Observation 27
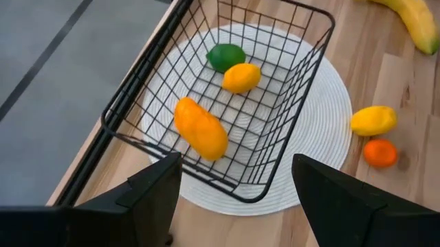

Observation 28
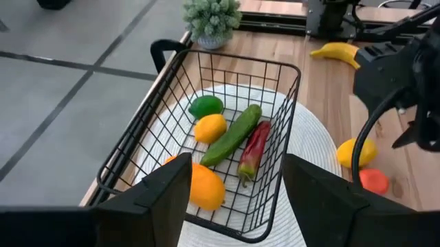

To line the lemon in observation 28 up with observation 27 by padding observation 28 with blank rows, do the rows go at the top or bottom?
bottom
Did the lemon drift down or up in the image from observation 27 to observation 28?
down
